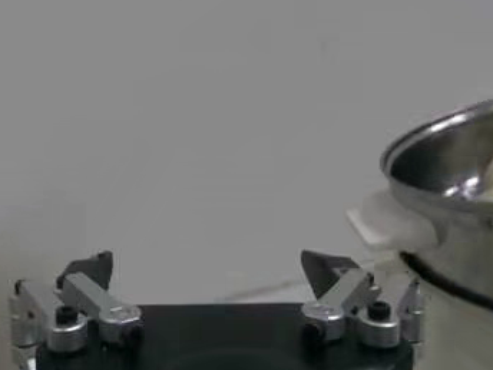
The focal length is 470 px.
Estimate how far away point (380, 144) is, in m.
0.663
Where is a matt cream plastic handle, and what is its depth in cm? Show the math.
Location: (390, 228)
Opposite edges: (367, 246), (413, 212)
Size in pixels = √((413 - 367)² + (246 - 212)²) = 57 px
True size ≈ 4.2 cm
Distance = focal length · true size / size in pixels = 470 · 4.2 / 57 = 34.6 cm
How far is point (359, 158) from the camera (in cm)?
66.9
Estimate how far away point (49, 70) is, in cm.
67.8
